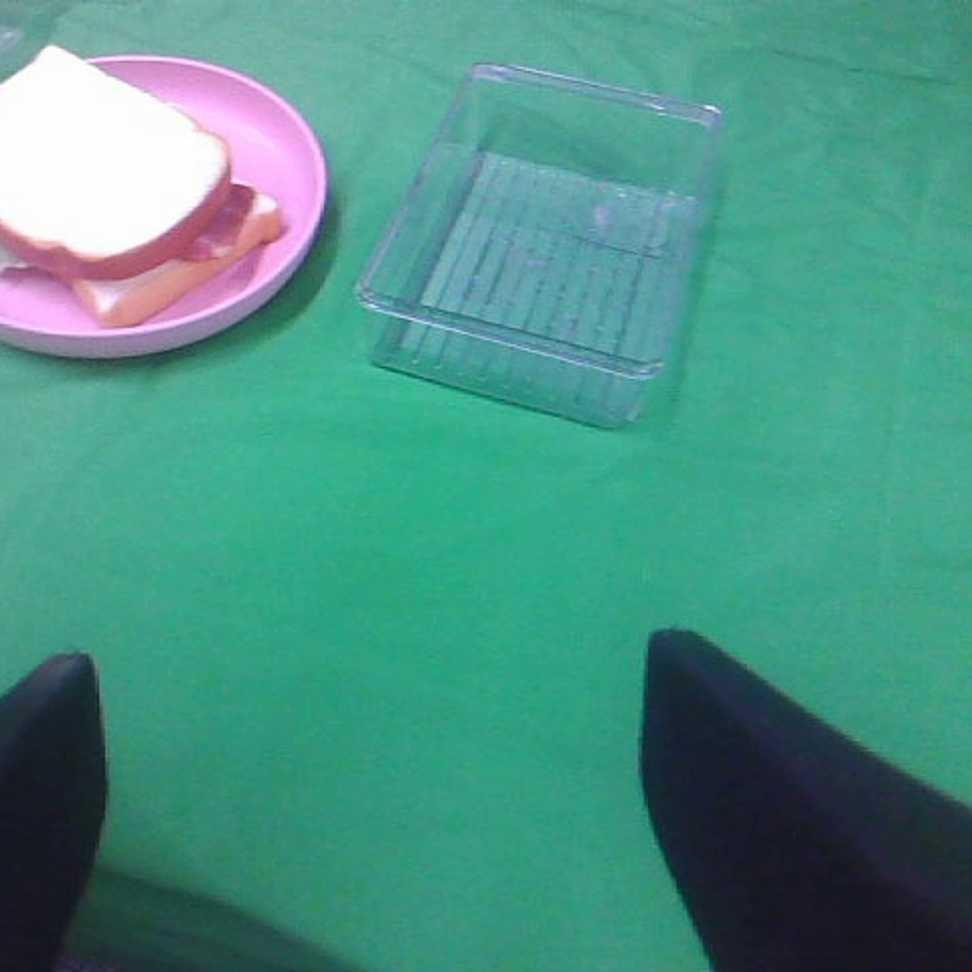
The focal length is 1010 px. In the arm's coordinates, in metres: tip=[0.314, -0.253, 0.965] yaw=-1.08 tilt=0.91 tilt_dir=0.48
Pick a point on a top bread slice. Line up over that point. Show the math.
Top bread slice: pixel (71, 167)
Spot straight below the gripper: (325, 937)
Gap right in the image: about -0.123 m
Gap up in the image: about 0.329 m
Image right, in the arm's axes = (cos(yaw), sin(yaw)) = (cos(-1.08), sin(-1.08)) = (0.471, -0.882)
Image up, in the arm's axes = (-sin(yaw), cos(yaw)) = (0.882, 0.471)
Move = gap right * image right + gap up * image up = -0.123 * (0.471, -0.882) + 0.329 * (0.882, 0.471) = (0.232, 0.263) m
Goal = tip + move = (0.314, -0.253) + (0.232, 0.263) = (0.546, 0.010) m
Distance to move = sqrt(0.232^2 + 0.263^2) = 0.351 m
Already lined up (within 0.02 m)? 0.351 >= 0.02, so no
